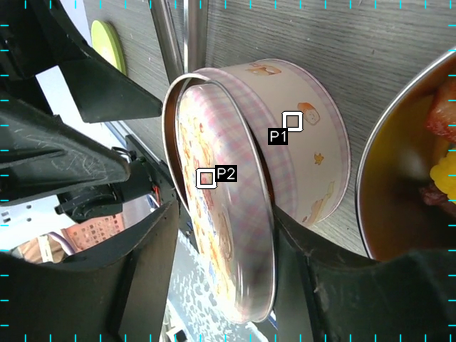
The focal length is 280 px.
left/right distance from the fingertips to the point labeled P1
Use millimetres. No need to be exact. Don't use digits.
right by thirty-eight millimetres
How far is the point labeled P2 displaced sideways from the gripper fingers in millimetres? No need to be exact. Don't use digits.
left by seven millimetres
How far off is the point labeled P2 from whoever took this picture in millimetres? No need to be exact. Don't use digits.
one hundred fifty millimetres
